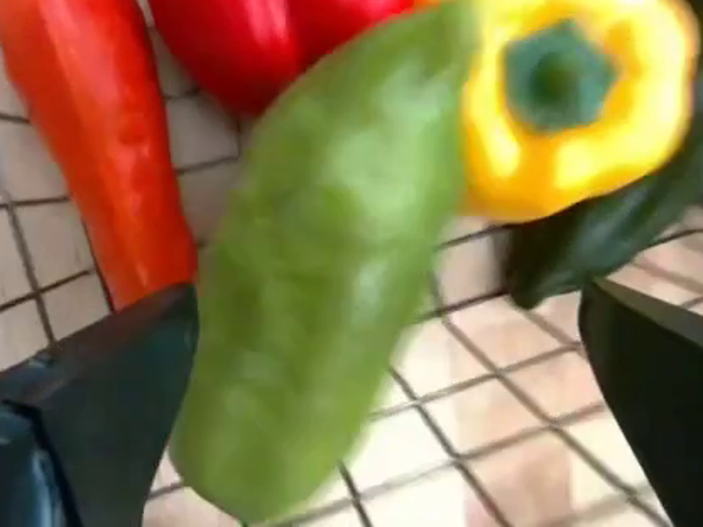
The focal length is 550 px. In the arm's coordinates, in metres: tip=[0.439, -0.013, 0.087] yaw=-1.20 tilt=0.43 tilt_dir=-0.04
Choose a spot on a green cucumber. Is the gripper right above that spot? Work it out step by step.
Green cucumber: pixel (318, 259)
Spot straight below the gripper: (383, 318)
Offset right in the picture ≈ -0.014 m
Offset up in the picture ≈ 0.012 m
Picture right, in the arm's axes = (cos(yaw), sin(yaw)) = (cos(-1.20), sin(-1.20)) = (0.362, -0.932)
Picture up, in the arm's axes = (-sin(yaw), cos(yaw)) = (0.932, 0.362)
Move = offset right * picture right + offset up * picture up = -0.014 * (0.362, -0.932) + 0.012 * (0.932, 0.362) = (0.006, 0.017) m
Target = tip + move = (0.439, -0.013) + (0.006, 0.017) = (0.445, 0.004) m
Distance to move = sqrt(0.006^2 + 0.017^2) = 0.018 m
Lined up (within 0.02 m)? 0.018 < 0.02, so yes
